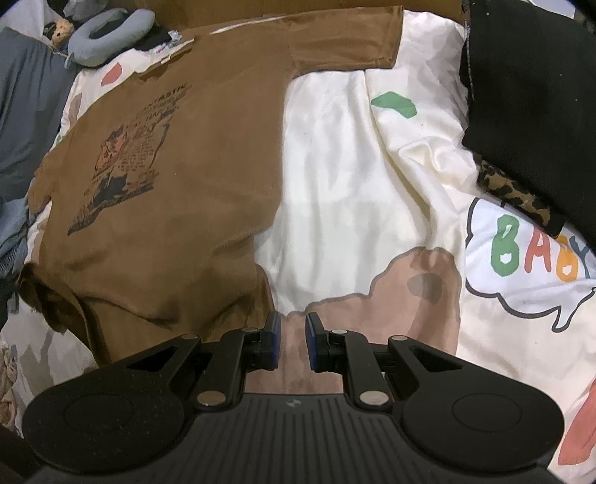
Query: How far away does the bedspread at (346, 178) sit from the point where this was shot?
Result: 24 cm.
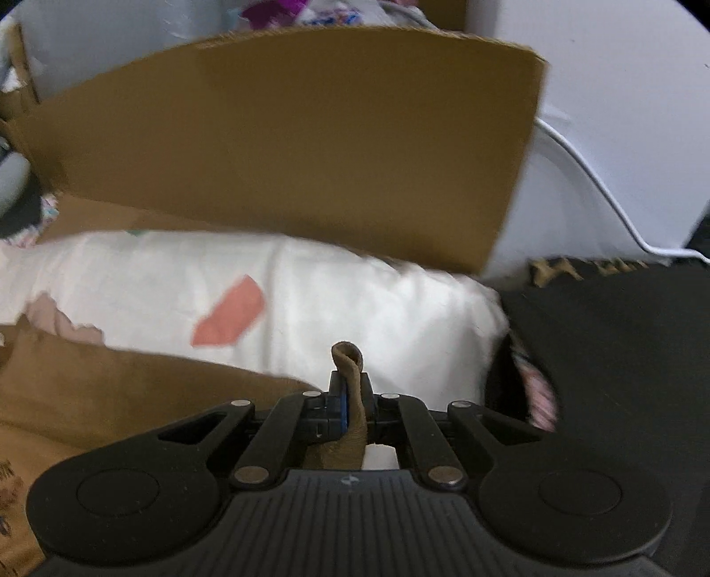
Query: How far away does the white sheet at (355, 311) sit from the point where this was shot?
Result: 26 cm.
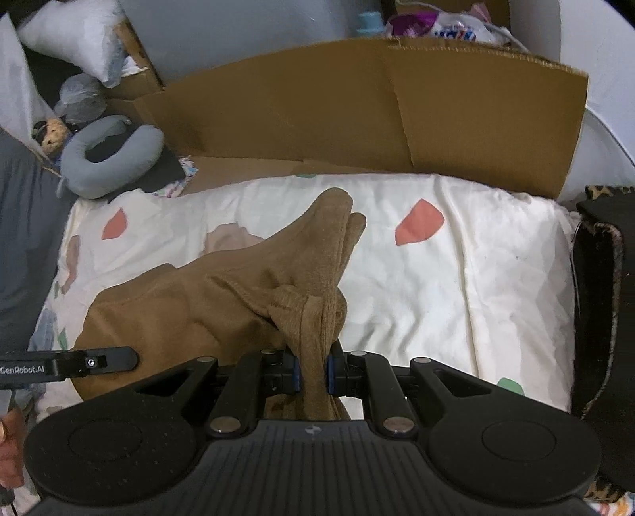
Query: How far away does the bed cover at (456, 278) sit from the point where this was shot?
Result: 30 cm.
